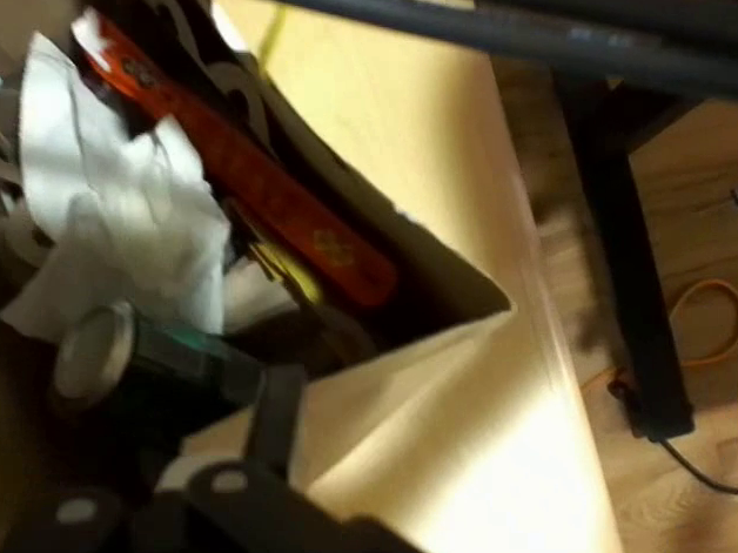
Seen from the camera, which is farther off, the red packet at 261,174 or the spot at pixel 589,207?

The spot at pixel 589,207

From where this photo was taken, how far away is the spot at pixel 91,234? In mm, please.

416 millimetres

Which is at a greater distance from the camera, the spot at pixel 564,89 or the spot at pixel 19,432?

The spot at pixel 564,89

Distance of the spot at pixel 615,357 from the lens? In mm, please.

1454 millimetres

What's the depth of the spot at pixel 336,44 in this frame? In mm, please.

669 millimetres

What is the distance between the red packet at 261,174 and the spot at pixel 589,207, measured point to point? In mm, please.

1102 millimetres

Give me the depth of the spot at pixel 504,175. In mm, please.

671 millimetres

